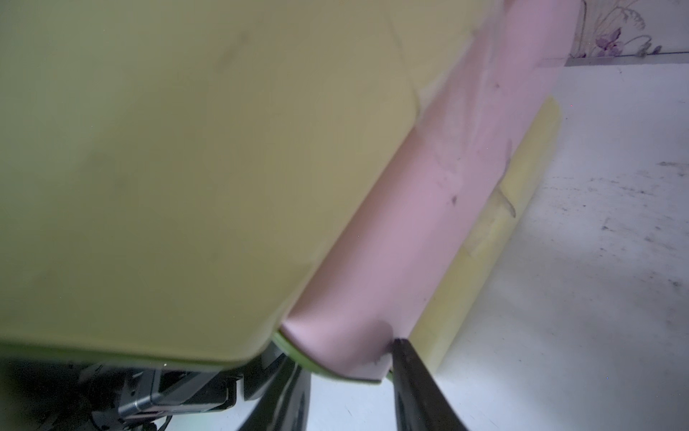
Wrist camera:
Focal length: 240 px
Operator: In this picture, how far from the camera is the spot at (573, 144) in centimeters? Answer in JSON.
Robot: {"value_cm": 20.5}
Operator: Depth reading at the spot at (556, 289) in centimeters? Answer in JSON.
Robot: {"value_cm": 16.2}
Operator: Find the depth of the spot at (599, 86). Use centimeters. Answer in JSON.
Robot: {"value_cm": 21.9}
Operator: How far from the camera would you say the spot at (610, 35) is in centimeters? Answer in JSON.
Robot: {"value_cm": 23.9}
Operator: If you measured straight from the spot at (527, 262) to the spot at (594, 107) with a ruler, what would you get in centimeters? Answer in JSON.
Robot: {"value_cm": 15.2}
Operator: Distance, the spot at (573, 144) to the spot at (556, 289) in centimeters? Answer in JSON.
Robot: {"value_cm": 12.3}
Operator: If you measured from the camera, would the spot at (594, 107) or the spot at (527, 262) be closer? Answer in JSON.
Robot: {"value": "spot at (527, 262)"}
Operator: What's the z-distance of the spot at (529, 210) from the camera in centimeters? Answer in JSON.
Robot: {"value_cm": 19.5}
